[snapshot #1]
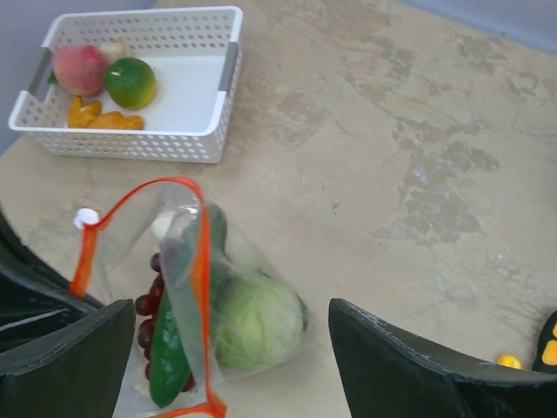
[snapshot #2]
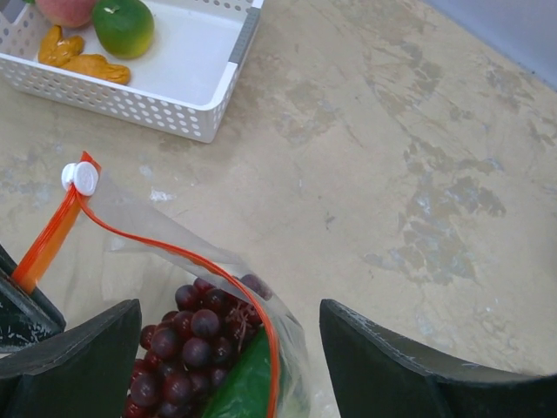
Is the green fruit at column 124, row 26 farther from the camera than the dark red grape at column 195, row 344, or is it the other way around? The green fruit
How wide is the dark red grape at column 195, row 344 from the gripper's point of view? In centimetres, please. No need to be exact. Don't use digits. Two centimetres
